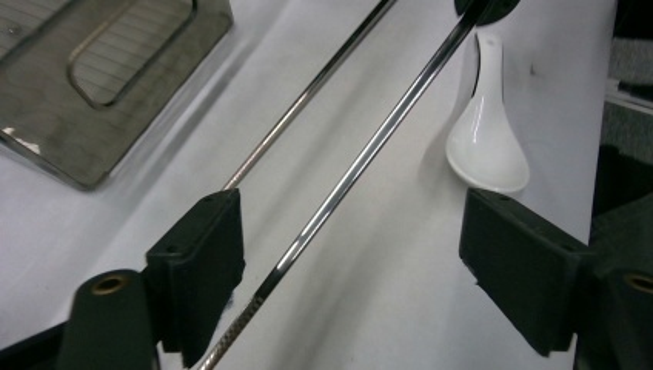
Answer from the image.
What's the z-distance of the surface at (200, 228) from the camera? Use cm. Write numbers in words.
Eight centimetres
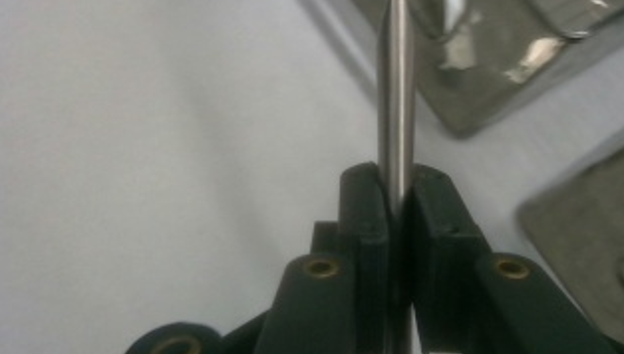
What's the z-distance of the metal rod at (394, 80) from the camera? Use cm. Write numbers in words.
Nine centimetres
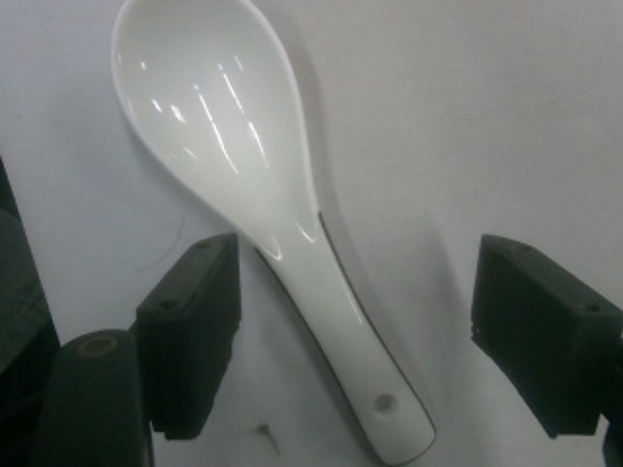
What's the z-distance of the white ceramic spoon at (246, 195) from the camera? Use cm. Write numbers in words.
Eleven centimetres
